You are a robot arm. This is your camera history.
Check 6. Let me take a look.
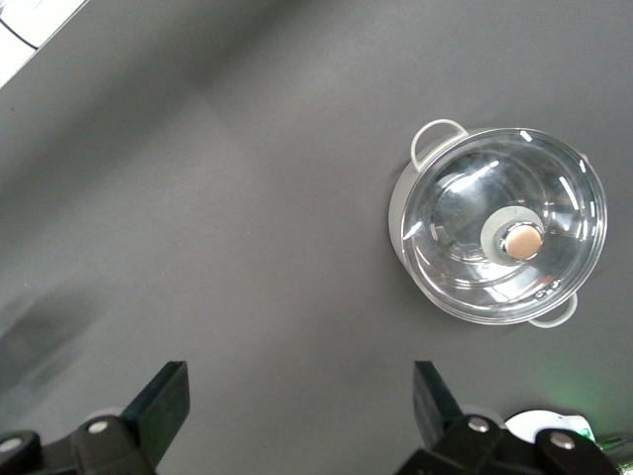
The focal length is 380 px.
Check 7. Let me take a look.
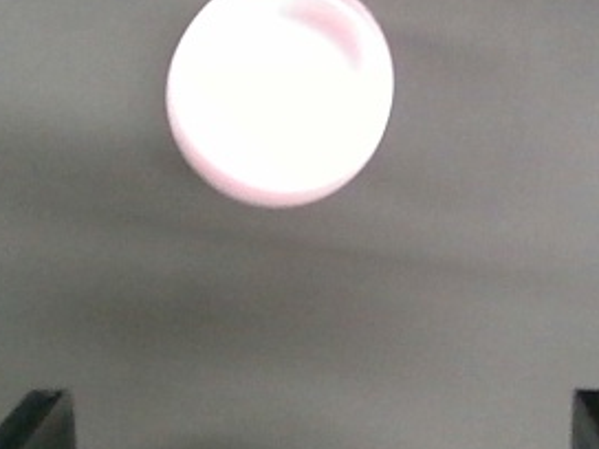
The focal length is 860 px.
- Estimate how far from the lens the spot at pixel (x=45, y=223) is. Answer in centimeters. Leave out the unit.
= 39.7
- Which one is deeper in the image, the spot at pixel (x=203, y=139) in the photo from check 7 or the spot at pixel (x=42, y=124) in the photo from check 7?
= spot at pixel (x=42, y=124) in the photo from check 7
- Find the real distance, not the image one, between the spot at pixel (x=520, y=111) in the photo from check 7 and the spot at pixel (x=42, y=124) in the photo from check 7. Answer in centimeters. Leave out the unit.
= 21.2
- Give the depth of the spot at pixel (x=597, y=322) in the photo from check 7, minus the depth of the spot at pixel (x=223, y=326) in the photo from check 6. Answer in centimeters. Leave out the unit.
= -26.4
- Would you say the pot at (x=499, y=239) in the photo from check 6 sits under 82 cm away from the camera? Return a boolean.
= True
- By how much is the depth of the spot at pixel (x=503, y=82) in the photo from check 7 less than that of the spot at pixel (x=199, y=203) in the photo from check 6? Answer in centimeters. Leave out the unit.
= 24.4
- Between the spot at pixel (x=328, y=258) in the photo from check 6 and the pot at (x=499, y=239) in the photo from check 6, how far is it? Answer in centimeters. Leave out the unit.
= 26.9
